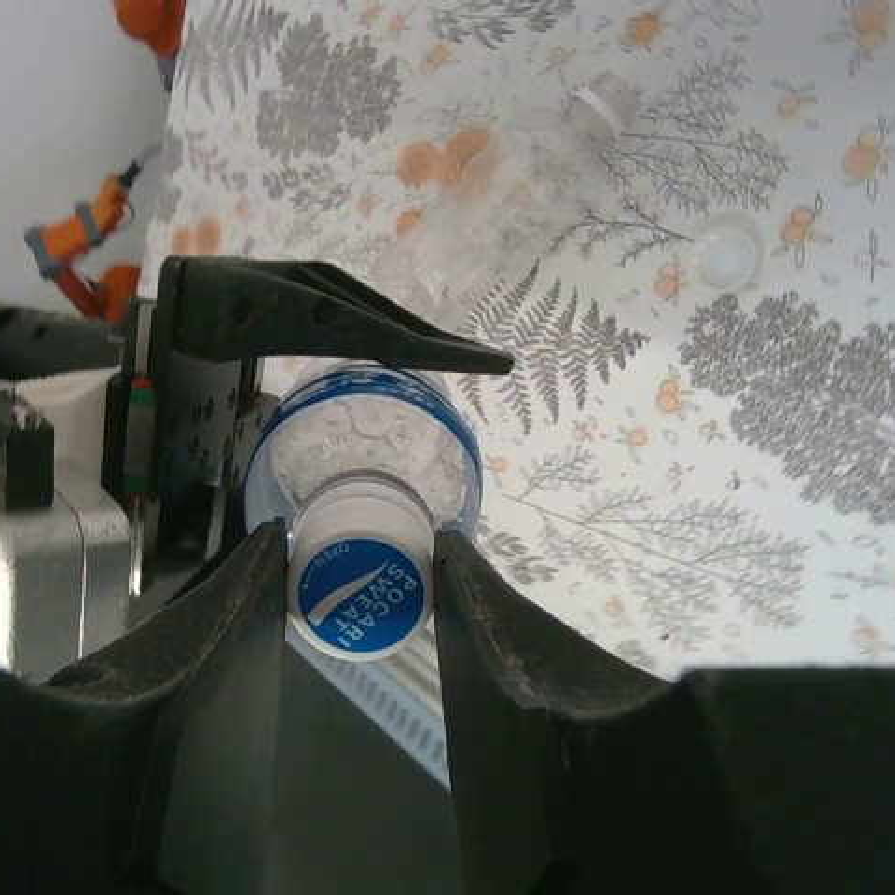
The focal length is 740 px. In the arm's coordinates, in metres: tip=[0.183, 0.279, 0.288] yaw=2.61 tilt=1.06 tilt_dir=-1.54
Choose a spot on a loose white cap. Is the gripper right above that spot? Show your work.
Loose white cap: pixel (731, 252)
Where the gripper would land: (362, 538)
Gap right in the picture ≈ -0.019 m (as if seen from straight overhead; perspective puts the point's pixel right of the landing spot)
Gap up in the picture ≈ 0.105 m
Picture right, in the arm's axes = (cos(yaw), sin(yaw)) = (cos(2.61), sin(2.61)) = (-0.862, 0.507)
Picture up, in the arm's axes = (-sin(yaw), cos(yaw)) = (-0.507, -0.862)
Move = gap right · picture right + gap up · picture up = -0.019 · (-0.862, 0.507) + 0.105 · (-0.507, -0.862) = (-0.037, -0.100) m
New position = tip + move = (0.183, 0.279) + (-0.037, -0.100) = (0.146, 0.179) m
Distance to move = √((-0.037)² + (-0.100)²) = 0.107 m
Lined up (within 0.02 m)? 0.107 ≥ 0.02, so no
